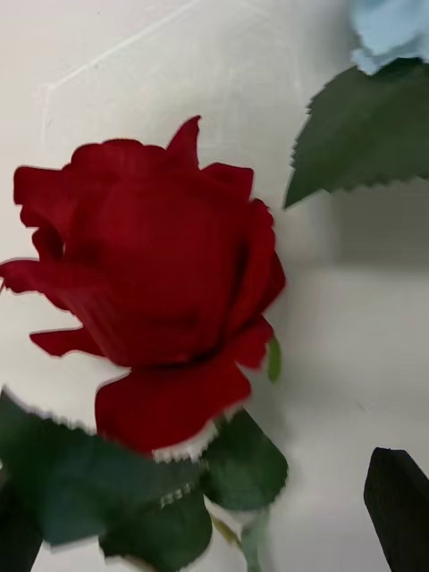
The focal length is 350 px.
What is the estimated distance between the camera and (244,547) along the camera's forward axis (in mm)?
143

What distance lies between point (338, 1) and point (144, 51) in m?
0.07

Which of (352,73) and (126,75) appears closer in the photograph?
(352,73)

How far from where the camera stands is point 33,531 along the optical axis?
8.0 cm

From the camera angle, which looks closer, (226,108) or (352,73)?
(352,73)

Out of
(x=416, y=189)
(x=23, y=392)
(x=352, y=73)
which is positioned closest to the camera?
(x=352, y=73)

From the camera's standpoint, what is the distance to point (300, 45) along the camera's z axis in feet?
0.42

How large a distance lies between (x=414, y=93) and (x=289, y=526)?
0.507ft

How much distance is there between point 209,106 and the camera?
136 mm

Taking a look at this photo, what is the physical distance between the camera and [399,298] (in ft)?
0.42

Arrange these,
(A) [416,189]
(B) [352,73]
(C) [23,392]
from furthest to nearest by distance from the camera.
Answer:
1. (C) [23,392]
2. (A) [416,189]
3. (B) [352,73]

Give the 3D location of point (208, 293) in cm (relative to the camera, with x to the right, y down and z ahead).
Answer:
(-0.1, 0.2, 9.1)

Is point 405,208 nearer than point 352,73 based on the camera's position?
No

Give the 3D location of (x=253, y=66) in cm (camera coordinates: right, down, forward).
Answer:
(1.6, -8.4, 13.2)

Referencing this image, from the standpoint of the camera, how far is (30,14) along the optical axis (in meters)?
0.14

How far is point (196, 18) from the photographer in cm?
13.5

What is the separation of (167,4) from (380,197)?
111 millimetres

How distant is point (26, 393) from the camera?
0.506 ft

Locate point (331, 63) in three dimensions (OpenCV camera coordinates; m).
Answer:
(0.044, -0.083, 0.128)

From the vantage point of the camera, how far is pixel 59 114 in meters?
0.14

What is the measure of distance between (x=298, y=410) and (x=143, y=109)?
13.5cm

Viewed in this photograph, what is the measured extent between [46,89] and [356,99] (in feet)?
0.41

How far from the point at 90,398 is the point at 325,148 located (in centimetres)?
13.1
